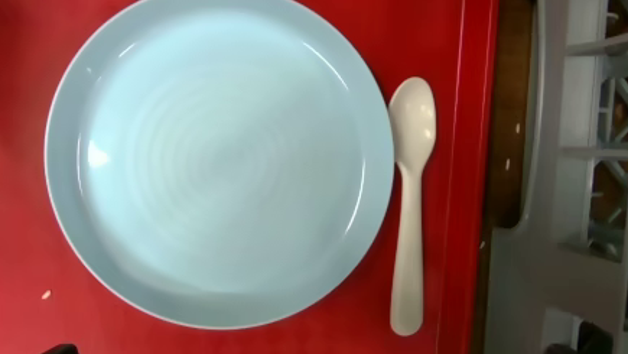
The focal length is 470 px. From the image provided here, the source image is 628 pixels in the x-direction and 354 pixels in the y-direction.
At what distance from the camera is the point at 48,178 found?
0.797 feet

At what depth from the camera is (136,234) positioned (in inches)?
10.41

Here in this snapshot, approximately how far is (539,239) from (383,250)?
0.090 m

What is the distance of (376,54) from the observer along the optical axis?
0.284 m

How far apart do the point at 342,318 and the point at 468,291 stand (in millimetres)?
83

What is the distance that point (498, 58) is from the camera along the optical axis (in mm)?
298

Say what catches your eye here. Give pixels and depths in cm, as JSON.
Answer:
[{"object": "grey dishwasher rack", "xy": [529, 244], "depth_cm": 27.4}, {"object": "white spoon", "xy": [409, 203], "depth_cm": 28.4}, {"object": "pale blue plate", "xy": [220, 152], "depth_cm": 26.9}]

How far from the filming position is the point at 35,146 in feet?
0.842

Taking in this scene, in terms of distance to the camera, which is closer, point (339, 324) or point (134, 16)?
point (134, 16)

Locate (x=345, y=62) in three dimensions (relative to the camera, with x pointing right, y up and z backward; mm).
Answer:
(18, 63, -265)

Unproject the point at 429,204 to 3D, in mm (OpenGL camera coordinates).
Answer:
(73, -18, -296)

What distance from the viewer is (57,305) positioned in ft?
0.863

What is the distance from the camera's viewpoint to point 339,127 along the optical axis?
278 millimetres

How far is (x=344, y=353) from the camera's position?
29.3 cm

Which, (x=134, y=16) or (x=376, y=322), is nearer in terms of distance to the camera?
(x=134, y=16)

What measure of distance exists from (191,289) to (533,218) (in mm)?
205

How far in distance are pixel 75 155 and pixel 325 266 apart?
0.152 metres
